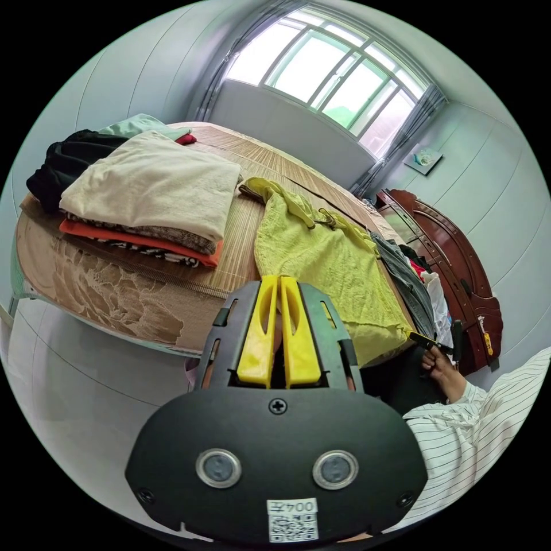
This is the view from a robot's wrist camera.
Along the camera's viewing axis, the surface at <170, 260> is 240 millimetres out.
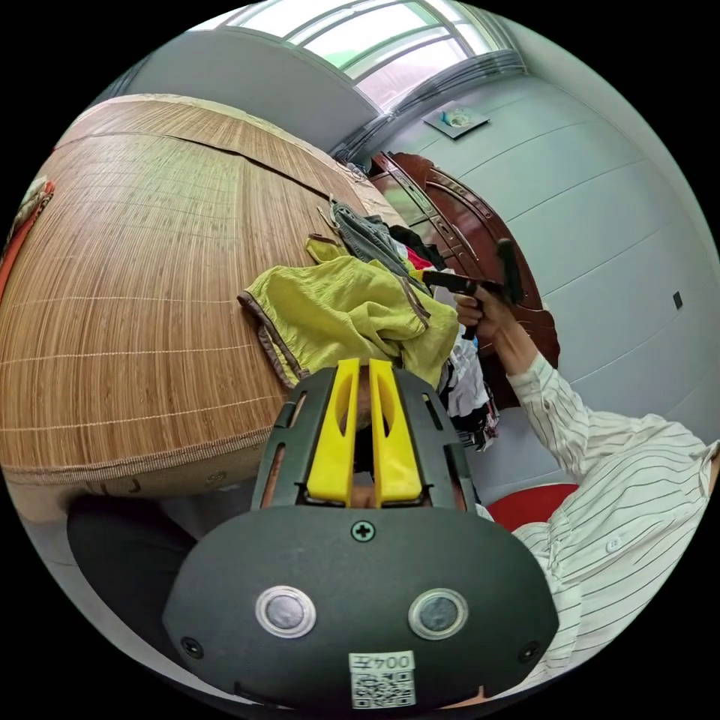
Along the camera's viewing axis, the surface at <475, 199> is 1205 millimetres out.
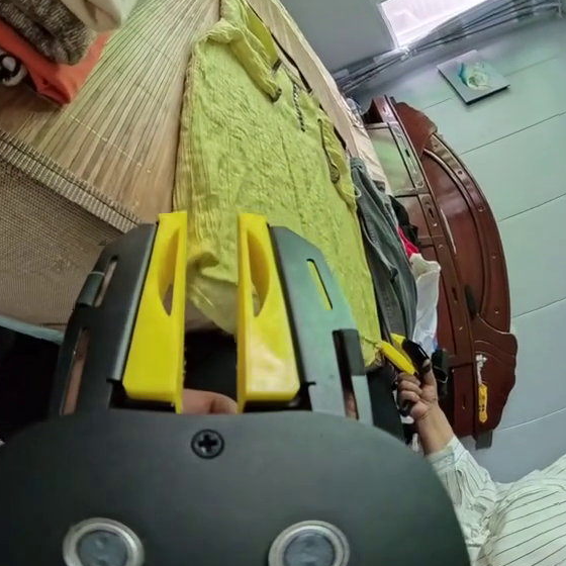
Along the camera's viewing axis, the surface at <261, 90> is 432 millimetres out.
